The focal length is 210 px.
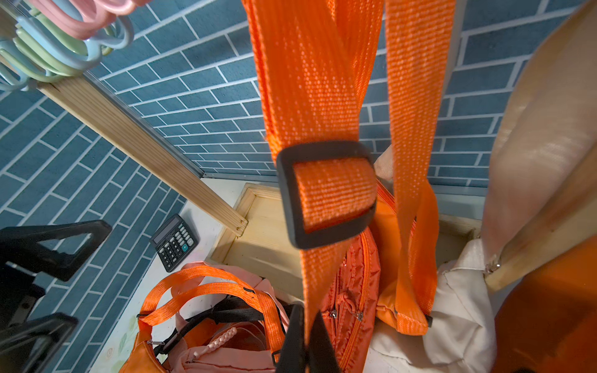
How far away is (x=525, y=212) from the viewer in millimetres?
132

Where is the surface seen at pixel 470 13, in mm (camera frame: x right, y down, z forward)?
(194, -193, 241)

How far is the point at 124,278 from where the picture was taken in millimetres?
677

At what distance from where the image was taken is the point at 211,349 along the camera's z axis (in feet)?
1.210

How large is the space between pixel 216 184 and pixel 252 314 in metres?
0.489

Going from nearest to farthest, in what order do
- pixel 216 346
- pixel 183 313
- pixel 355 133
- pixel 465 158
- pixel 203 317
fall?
pixel 355 133
pixel 216 346
pixel 465 158
pixel 203 317
pixel 183 313

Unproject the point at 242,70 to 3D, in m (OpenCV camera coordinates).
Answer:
(-0.110, -0.216, 0.395)

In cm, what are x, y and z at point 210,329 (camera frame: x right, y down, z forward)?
(-19.5, 27.3, 45.0)

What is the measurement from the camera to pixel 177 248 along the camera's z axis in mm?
651

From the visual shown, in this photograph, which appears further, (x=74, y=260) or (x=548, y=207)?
(x=74, y=260)

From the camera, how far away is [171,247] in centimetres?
65.6

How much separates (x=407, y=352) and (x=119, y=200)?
31.96 inches

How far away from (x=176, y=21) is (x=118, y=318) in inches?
32.00

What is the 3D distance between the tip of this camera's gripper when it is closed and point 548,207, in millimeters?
154

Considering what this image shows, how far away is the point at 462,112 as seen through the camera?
335 millimetres

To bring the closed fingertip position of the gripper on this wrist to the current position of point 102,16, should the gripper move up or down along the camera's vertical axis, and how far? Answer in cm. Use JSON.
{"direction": "up", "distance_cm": 16.1}

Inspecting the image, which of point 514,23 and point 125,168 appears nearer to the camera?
point 514,23

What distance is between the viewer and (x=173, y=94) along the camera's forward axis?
51.5 cm

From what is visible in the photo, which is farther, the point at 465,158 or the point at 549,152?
the point at 465,158

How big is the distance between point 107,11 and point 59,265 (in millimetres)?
214

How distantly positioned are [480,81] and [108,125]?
0.552 metres

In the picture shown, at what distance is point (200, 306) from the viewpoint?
21.16 inches

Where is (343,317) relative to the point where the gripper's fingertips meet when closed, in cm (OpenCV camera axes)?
(5.9, 11.2, 19.9)

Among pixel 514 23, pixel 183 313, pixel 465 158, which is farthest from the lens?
pixel 183 313

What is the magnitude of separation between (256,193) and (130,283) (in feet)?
1.684

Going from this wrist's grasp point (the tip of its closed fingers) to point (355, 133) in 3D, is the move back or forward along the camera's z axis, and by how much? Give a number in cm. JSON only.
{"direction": "back", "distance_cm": 3.0}

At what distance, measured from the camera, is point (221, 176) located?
0.794m
